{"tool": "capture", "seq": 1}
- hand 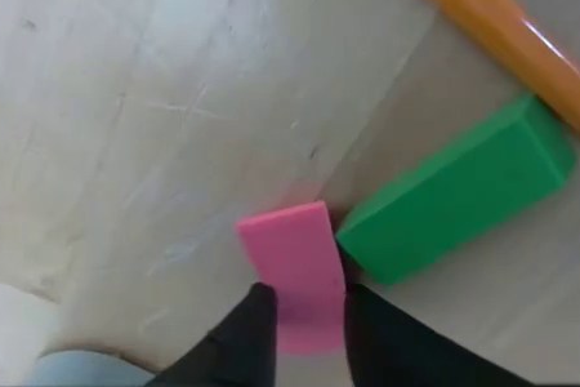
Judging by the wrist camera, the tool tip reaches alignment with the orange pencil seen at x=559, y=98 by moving up.
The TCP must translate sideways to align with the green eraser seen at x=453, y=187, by 1.0 inches right.
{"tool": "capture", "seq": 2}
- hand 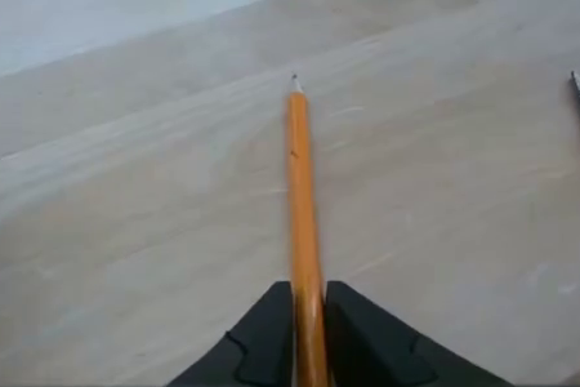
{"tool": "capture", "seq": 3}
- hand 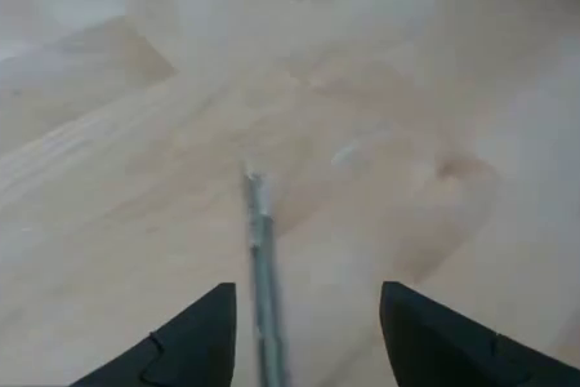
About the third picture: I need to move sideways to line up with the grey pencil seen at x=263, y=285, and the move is 0.5 inches left.
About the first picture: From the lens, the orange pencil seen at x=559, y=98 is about 3.0 inches away.
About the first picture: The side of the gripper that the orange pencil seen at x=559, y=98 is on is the right.
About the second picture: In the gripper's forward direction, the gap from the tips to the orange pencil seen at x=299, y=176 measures 0.6 inches.
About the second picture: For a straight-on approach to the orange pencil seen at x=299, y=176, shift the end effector 0.1 inches left and 1.2 inches up.
